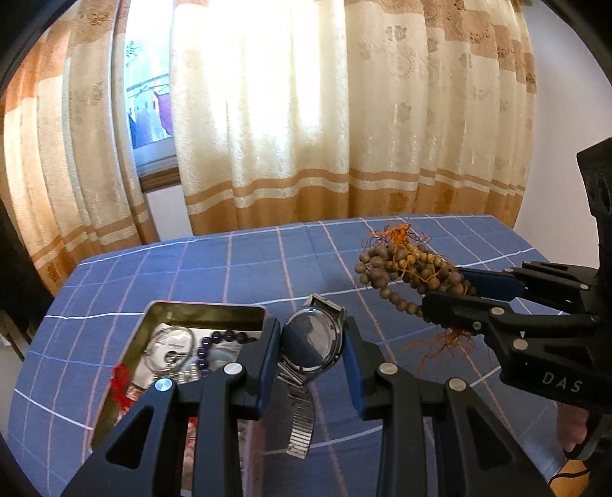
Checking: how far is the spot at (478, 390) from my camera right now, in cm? Looks like 17.5 cm.
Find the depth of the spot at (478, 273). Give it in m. Around 0.128 m.
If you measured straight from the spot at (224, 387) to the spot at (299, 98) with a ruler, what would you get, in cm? Roughly 77.2 cm in a straight line.
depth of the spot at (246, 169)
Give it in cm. 64.4 cm, roughly.
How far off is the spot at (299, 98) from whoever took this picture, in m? That's 0.601 m.
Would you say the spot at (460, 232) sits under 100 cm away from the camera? yes
